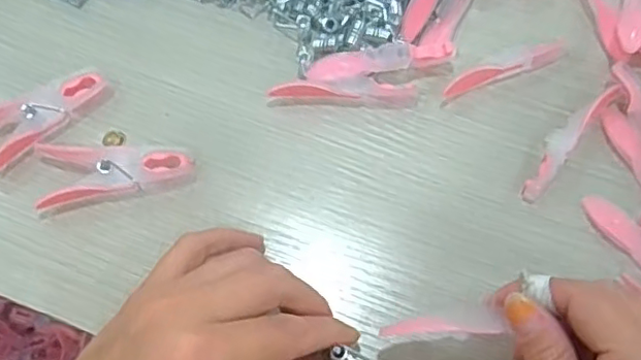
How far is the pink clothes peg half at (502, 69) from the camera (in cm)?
33.7
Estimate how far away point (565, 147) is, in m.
0.312
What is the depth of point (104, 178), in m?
0.309
